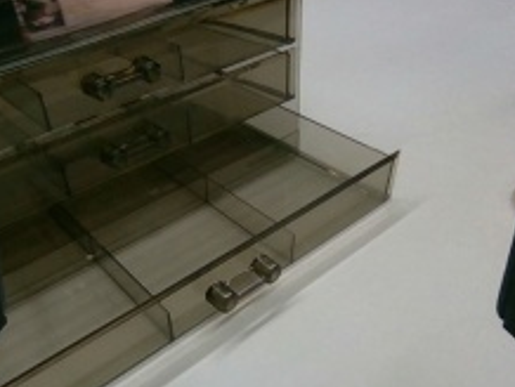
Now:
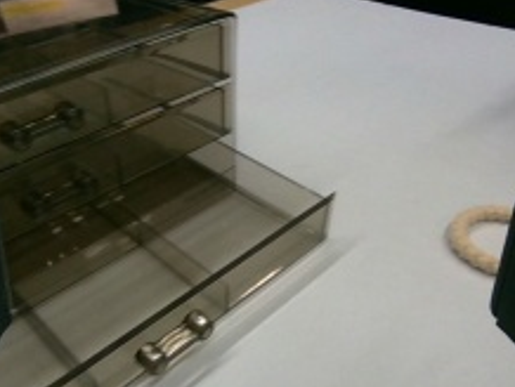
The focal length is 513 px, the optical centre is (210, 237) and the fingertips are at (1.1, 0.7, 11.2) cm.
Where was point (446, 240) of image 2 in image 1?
out of view
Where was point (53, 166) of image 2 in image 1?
[129, 120]
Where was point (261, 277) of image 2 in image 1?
[326, 231]
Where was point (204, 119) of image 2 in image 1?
[267, 85]
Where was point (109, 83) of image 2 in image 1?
[182, 42]
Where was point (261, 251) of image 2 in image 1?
[325, 202]
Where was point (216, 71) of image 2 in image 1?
[281, 37]
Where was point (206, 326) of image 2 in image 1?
[273, 270]
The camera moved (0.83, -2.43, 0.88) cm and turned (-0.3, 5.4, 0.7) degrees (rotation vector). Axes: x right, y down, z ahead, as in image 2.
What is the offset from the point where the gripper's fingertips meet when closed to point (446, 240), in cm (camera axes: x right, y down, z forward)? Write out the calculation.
Match in image 1: out of view, so can't triangulate
Depth ≈ 27.8 cm
Right of the camera = (x − centre x) × depth ÷ focal length = (446 − 210) × 27.8 ÷ 513 = 12.8 cm
Down from the camera = (y − centre y) × depth ÷ focal length = (240 − 237) × 27.8 ÷ 513 = 0.2 cm
From the fingertips = (right, down, depth) − fingertips = (12.8, 0.2, 27.8) − (1.1, 0.7, 11.2) = (11.7, -0.5, 16.6) cm
Between the fingers? no
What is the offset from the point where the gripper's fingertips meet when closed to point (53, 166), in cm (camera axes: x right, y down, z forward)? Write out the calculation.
Match in image 1: (129, 120)
Lens distortion: small
Without the rotation = (129, 120) rotated by (0.3, -5.4, -0.7) degrees = (77, 116)
Parallax in y = 116 − 166 = -50 px
Pixels from centre = 116 − 237 = -121 px
Depth = (focal length × move down − pixels from centre × move ahead) ÷ parallax = (513 × (-2.43) − (-121) × 0.88) ÷ (-50) = (-1246.59 − (-106.48)) ÷ (-50) = -1140.11 ÷ (-50) = 22.8 cm
Right of the camera = (x − centre x) × depth ÷ focal length = (53 − 210) × 22.8 ÷ 513 = -7.0 cm
Down from the camera = (y − centre y) × depth ÷ focal length = (166 − 237) × 22.8 ÷ 513 = -3.2 cm
From the fingertips = (right, down, depth) − fingertips = (-7.0, -3.2, 22.8) − (1.1, 0.7, 11.2) = (-8.1, -3.9, 11.6) cm
Between the fingers? no
